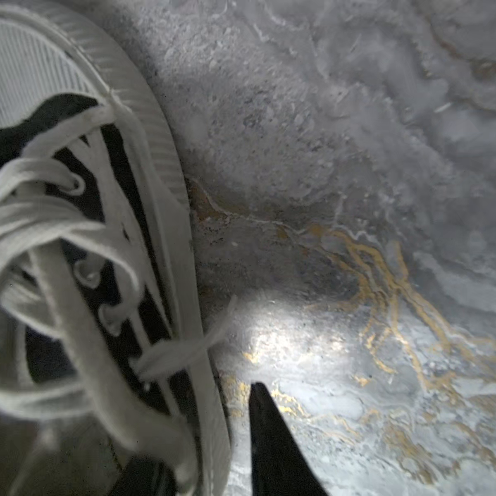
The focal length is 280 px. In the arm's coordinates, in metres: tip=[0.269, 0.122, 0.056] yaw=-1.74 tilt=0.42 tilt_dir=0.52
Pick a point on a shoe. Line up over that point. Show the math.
Shoe: at (62, 118)
Going straight down, the gripper lands at: (247, 334)
Gap right in the picture ≈ -0.064 m
Gap up in the picture ≈ 0.091 m
Picture right, in the arm's axes = (cos(yaw), sin(yaw)) = (cos(-1.74), sin(-1.74)) = (-0.168, -0.986)
Picture up, in the arm's axes = (-sin(yaw), cos(yaw)) = (0.986, -0.168)
Move = gap right × picture right + gap up × picture up = -0.064 × (-0.168, -0.986) + 0.091 × (0.986, -0.168) = (0.100, 0.048) m
Target = tip + move = (0.269, 0.122) + (0.100, 0.048) = (0.369, 0.170) m
Length of the move = √(0.100² + 0.048²) = 0.111 m
Lined up before the move (within 0.02 m)? 0.111 ≥ 0.02, so no
